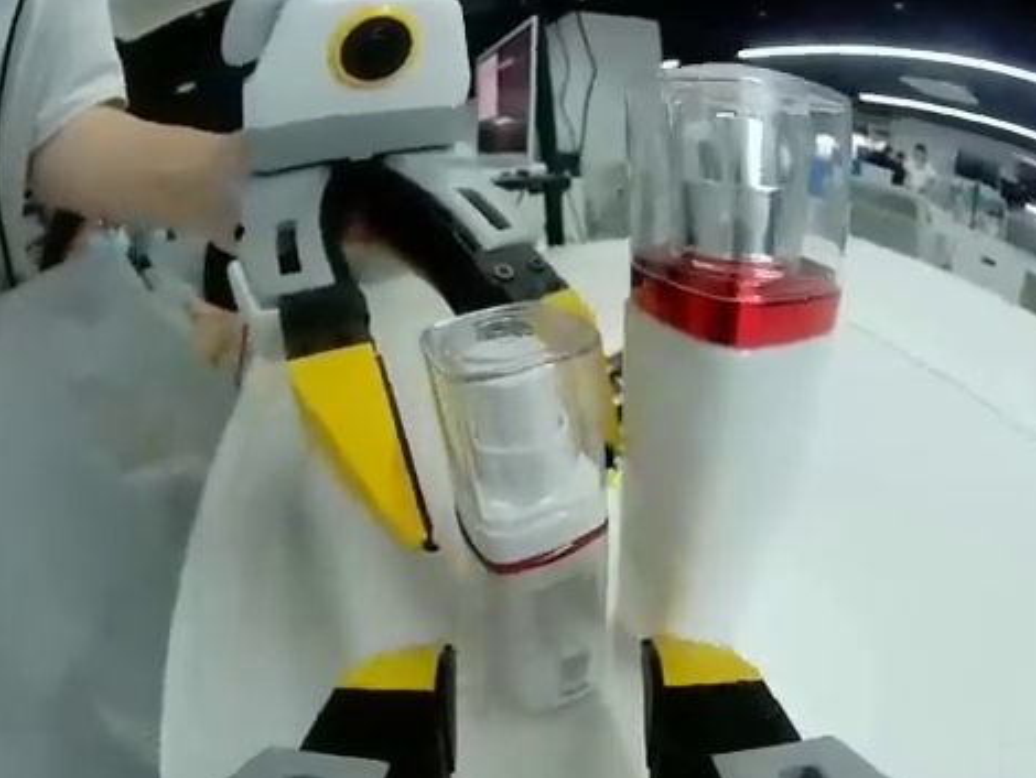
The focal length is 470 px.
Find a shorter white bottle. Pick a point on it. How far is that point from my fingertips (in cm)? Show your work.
Where the fingertips would meet: pixel (589, 631), depth ~ 12.8 cm
Shorter white bottle: pixel (516, 371), depth ~ 7.4 cm
Ahead = object depth - fingertip depth = 7.4 - 12.8 = -5.4 cm
Right of the fingertips ~ -1.7 cm
Down from the fingertips ~ -6.7 cm
Straight-line distance = sqrt(ahead**2 + right**2 + down**2) = sqrt((-5.4)**2 + (-1.7)**2 + (-6.7)**2) = 8.8 cm
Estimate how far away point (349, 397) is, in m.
0.101
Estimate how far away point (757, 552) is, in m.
0.108
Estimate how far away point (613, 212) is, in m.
3.865
